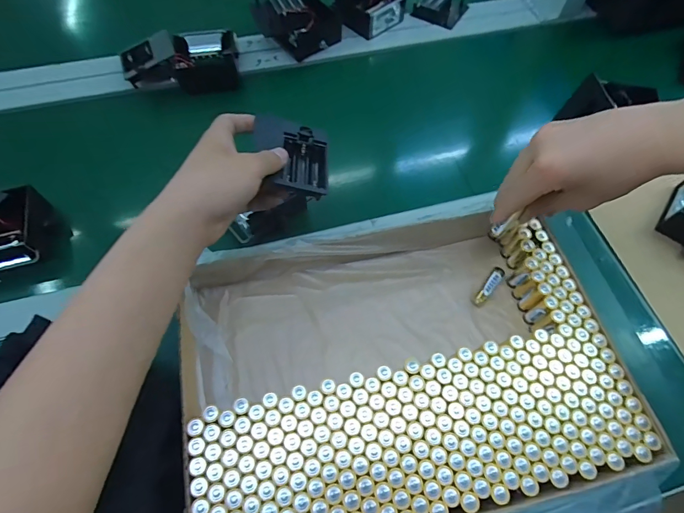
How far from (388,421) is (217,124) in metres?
0.300

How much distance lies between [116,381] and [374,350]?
0.736 feet

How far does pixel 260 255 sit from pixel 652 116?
33.5cm

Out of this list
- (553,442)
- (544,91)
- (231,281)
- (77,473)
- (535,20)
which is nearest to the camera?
(77,473)

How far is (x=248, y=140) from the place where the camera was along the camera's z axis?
386 millimetres

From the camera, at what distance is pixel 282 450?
0.307 meters

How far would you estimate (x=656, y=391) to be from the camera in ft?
1.271

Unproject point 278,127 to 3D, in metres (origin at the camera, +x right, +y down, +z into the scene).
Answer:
(-0.065, -0.132, 0.398)

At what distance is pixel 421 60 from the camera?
1.126 meters

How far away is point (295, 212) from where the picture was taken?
467 millimetres

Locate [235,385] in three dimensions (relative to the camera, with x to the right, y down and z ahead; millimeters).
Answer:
(-102, 123, 369)

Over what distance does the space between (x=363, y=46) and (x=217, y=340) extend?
20.09 inches

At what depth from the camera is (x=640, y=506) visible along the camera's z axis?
342 millimetres

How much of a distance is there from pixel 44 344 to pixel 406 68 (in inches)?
46.13

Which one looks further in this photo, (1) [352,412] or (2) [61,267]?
(2) [61,267]

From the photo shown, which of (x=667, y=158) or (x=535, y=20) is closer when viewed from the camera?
(x=667, y=158)

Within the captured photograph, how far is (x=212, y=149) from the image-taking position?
320 millimetres

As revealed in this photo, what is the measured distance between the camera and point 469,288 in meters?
0.416

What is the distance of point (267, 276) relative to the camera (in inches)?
16.40

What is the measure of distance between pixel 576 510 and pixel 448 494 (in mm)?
110

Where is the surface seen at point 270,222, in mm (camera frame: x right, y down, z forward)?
(-84, -40, 454)

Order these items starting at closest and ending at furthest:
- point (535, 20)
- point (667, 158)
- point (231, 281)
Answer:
point (667, 158) < point (231, 281) < point (535, 20)
